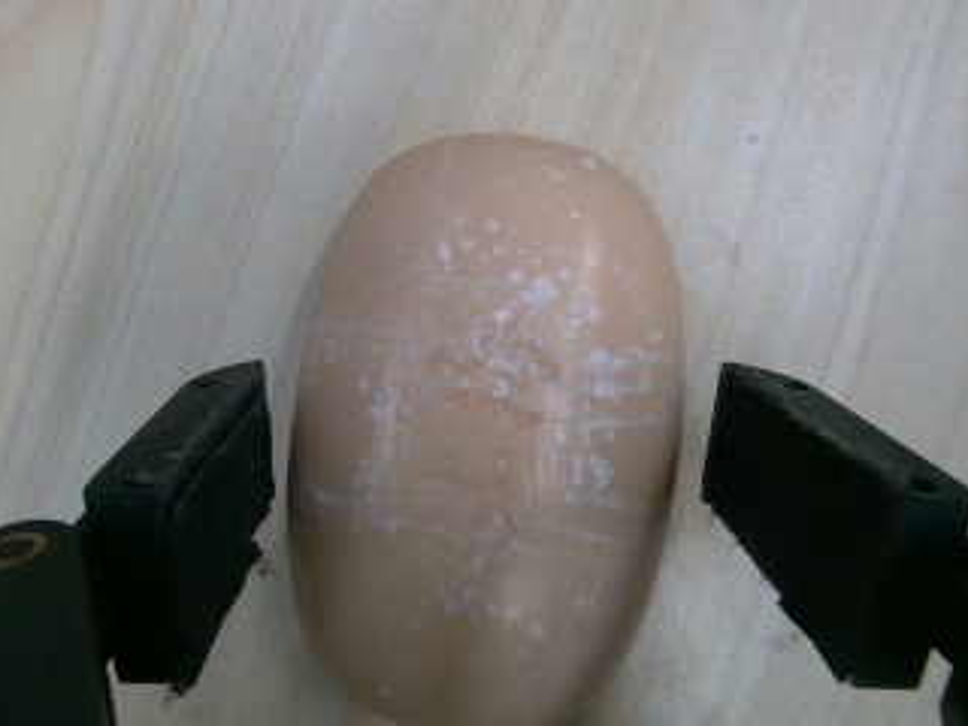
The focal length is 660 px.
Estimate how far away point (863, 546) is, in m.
0.07
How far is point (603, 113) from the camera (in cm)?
11.8
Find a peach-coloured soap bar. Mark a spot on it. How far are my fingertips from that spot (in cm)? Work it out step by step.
Where the fingertips would meet: pixel (488, 407), depth ≈ 11.4 cm
Peach-coloured soap bar: pixel (488, 409), depth ≈ 9.0 cm
Forward = object depth - fingertip depth = 9.0 - 11.4 = -2.4 cm
Right of the fingertips ≈ -0.2 cm
Down from the fingertips ≈ -0.1 cm
Distance = √(forward² + right² + down²) = √((-2.4)² + (-0.2)² + (-0.1)²) = 2.4 cm
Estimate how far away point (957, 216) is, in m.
0.11
